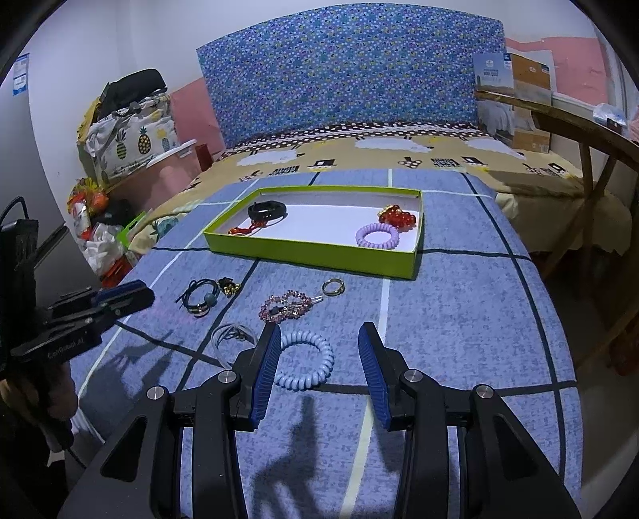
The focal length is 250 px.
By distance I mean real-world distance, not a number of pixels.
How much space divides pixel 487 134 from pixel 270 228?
1.37 m

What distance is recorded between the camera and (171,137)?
3.214ft

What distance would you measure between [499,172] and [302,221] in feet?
2.23

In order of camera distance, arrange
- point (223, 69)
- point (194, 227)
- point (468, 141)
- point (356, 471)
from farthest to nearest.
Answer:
point (223, 69) > point (468, 141) > point (194, 227) > point (356, 471)

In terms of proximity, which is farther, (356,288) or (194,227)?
(194,227)

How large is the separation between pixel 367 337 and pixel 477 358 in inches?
4.70

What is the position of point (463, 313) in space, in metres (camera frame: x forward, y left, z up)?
(0.187, -0.128, -0.040)

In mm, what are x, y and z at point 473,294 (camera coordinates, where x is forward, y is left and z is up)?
(200, -148, -25)

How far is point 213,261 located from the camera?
12.47 inches

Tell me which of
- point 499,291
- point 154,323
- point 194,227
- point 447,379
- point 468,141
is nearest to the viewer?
point 447,379

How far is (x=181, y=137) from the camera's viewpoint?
1.40m

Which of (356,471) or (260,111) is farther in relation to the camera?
(260,111)

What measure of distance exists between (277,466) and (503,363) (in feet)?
0.59

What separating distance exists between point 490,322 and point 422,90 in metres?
1.47

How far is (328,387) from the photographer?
163mm

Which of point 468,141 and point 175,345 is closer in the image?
point 175,345

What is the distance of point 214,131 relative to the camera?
1.39 m

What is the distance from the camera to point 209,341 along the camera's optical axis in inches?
8.27

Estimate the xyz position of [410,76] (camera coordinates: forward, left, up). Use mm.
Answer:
(1015, -532, 1094)

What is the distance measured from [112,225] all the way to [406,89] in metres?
1.71

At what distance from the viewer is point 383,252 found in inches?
8.76

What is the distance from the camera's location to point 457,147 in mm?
824

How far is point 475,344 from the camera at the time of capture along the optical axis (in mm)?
162
